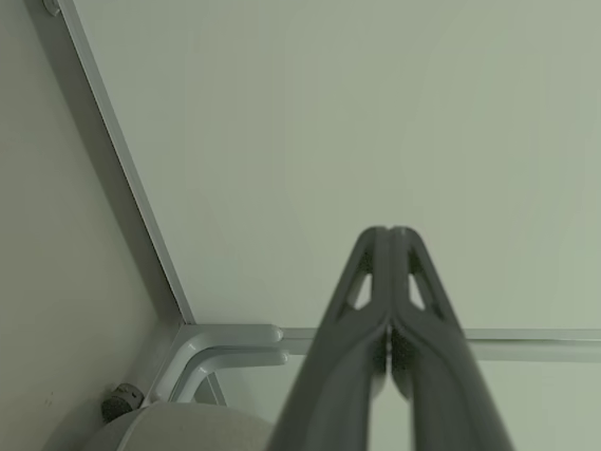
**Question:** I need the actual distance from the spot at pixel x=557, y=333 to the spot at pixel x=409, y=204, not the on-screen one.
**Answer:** 36.4 centimetres

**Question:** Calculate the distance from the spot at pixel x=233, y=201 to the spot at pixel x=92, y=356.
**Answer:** 32.0 centimetres

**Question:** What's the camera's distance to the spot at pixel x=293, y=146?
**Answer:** 71.4 centimetres

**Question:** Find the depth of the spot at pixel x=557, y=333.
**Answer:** 83.1 centimetres

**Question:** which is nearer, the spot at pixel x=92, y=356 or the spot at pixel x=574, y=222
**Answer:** the spot at pixel x=574, y=222

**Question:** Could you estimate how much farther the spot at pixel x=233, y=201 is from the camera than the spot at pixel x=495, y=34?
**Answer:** 22.8 centimetres

